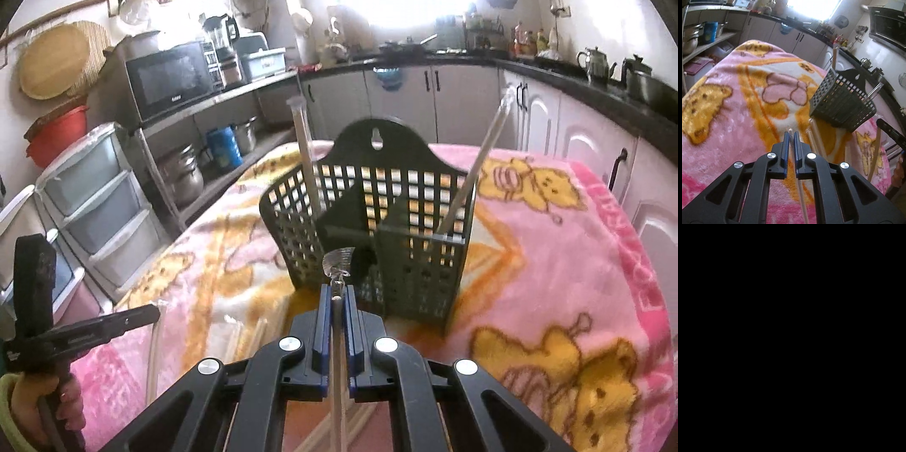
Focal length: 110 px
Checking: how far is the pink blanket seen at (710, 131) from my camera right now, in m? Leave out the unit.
0.139
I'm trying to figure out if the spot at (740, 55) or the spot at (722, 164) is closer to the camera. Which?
spot at (722, 164)
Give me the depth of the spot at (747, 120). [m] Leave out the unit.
0.189
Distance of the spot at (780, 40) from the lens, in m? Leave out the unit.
1.290
